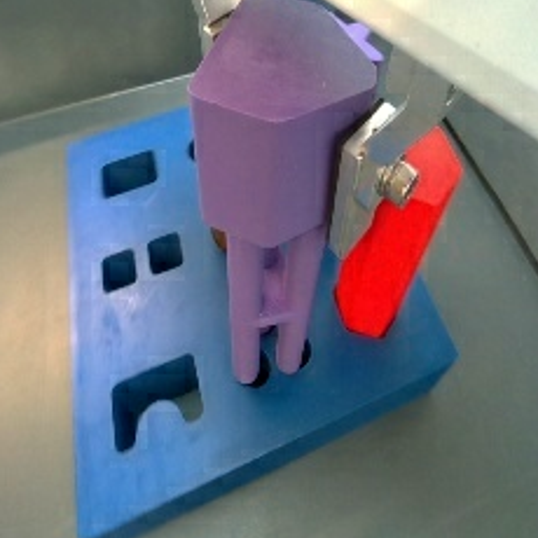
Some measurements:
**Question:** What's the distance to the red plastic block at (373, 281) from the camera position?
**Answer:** about 19.4 cm

